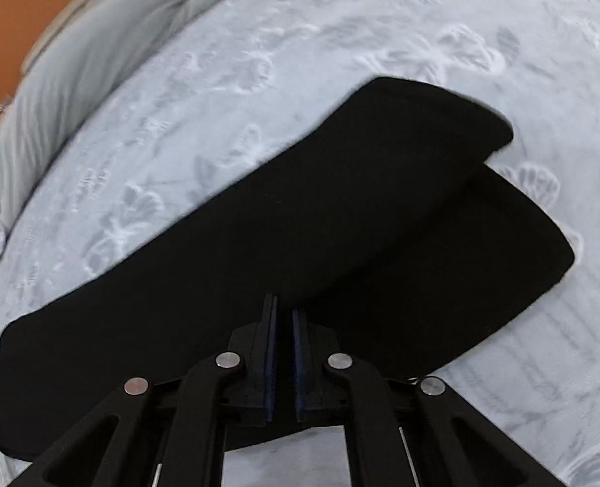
### Between point column 426, row 266 and point column 431, row 215, what's the distance? [cm] Leave out the unit.
2.5

### Depth comparison between point column 384, row 205 and point column 167, row 147: which is farther?
point column 167, row 147

### How far apart, point to point, are point column 384, row 205 and point column 261, row 210? [cm] Leave out the unit.
7.5

### Depth comparison between point column 261, row 210 and point column 54, row 269: which is farther?
point column 54, row 269

### Report the depth value at point column 40, row 118. [cm] Leave out the unit.
55.5

